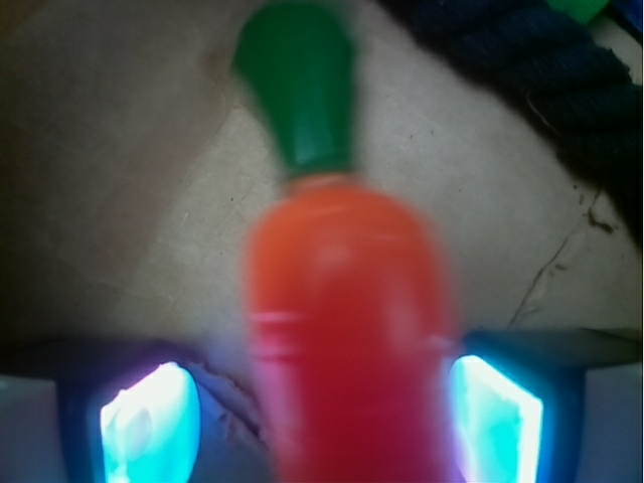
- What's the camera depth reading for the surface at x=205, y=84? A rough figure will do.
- The estimated depth of the surface at x=205, y=84 from the camera is 7 cm.
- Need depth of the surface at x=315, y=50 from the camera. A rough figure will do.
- Measured from the camera, the surface at x=315, y=50 is 7 cm away.
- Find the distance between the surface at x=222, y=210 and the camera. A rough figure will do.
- Relative to the camera, the surface at x=222, y=210 sits at a depth of 7 cm.
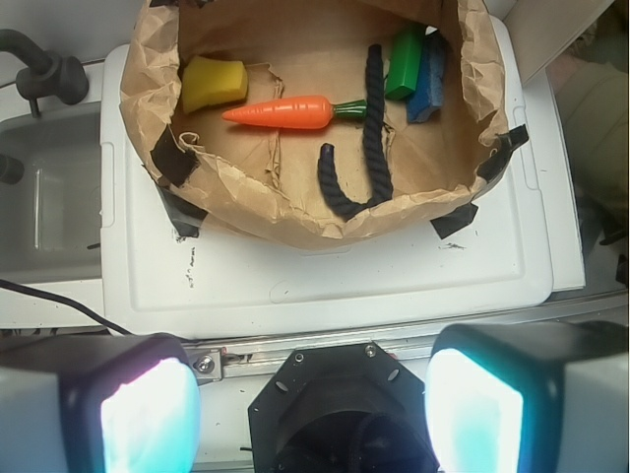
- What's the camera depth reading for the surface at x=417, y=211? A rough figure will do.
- The estimated depth of the surface at x=417, y=211 from the camera is 17 cm.
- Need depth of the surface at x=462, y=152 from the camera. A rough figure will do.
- Measured from the camera, the surface at x=462, y=152 is 28 cm away.
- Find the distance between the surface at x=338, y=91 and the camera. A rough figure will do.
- Relative to the camera, the surface at x=338, y=91 sits at a depth of 30 cm.
